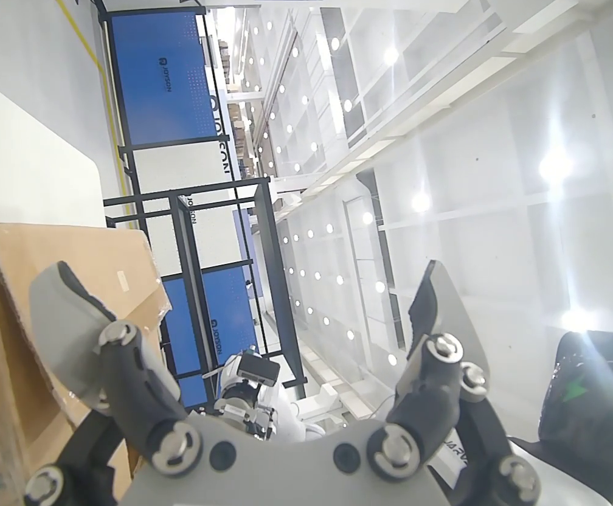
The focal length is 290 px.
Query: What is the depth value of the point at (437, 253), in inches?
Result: 196.4
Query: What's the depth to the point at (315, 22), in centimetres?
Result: 453.6
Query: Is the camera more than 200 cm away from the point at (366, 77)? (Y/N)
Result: Y
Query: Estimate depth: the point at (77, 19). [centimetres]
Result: 213.3
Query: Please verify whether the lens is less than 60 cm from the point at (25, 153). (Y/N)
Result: Y
